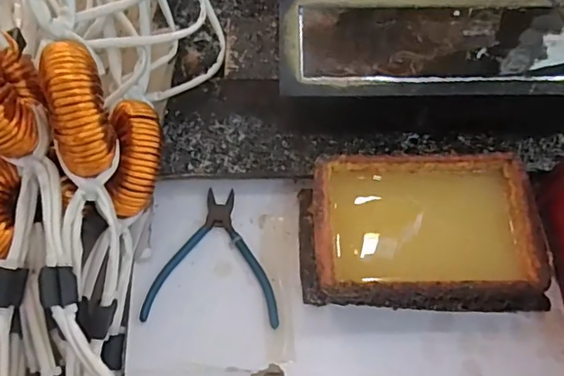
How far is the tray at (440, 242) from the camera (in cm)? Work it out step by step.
Opposite edges: (298, 237), (546, 239)
Physical size across the line of sight ~ 23.4 cm
Size in pixels = sqrt((546 - 298)**2 + (239 - 237)**2) = 248 px
Focal length ~ 530 px
Distance = focal length * physical size / size in pixels = 530 * 23.4 / 248 = 50.0 cm
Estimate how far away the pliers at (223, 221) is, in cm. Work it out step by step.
Opposite edges: (139, 315), (278, 314)
Physical size across the line of sight ~ 13.7 cm
Size in pixels = sqrt((278 - 139)**2 + (315 - 314)**2) = 139 px
Distance = focal length * physical size / size in pixels = 530 * 13.7 / 139 = 52.2 cm
